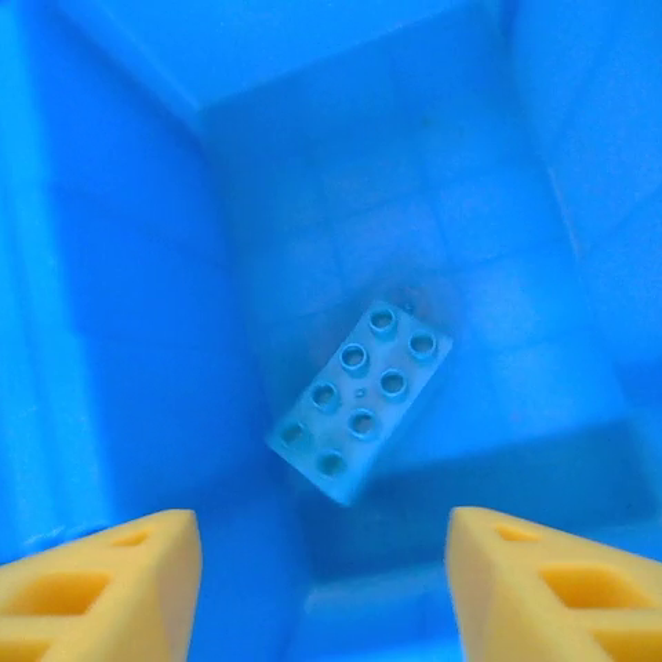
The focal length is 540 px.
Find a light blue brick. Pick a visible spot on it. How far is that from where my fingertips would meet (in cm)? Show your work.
Where the fingertips would meet: at (322, 537), depth ≈ 9.3 cm
Light blue brick: at (362, 400), depth ≈ 18.5 cm
Forward = object depth - fingertip depth = 18.5 - 9.3 = 9.2 cm
Right of the fingertips ≈ 1.5 cm
Down from the fingertips ≈ -1.2 cm
Straight-line distance = √(forward² + right² + down²) = √(9.2² + 1.5² + (-1.2)²) = 9.4 cm
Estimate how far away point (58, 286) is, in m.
0.116
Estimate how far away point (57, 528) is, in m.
0.111
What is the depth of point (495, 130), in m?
0.206
